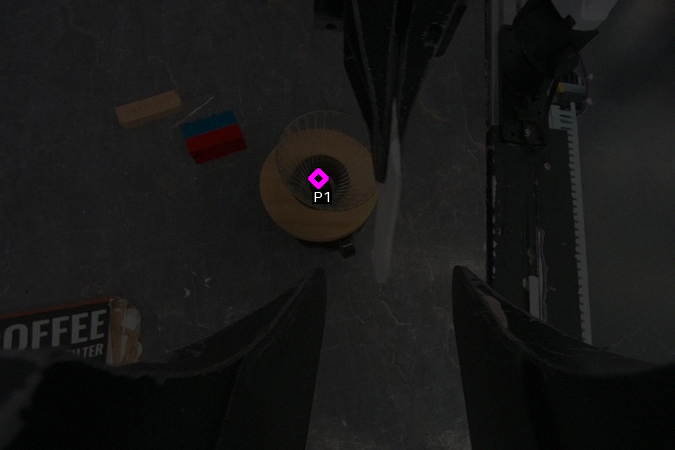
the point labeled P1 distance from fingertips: 294 millimeters
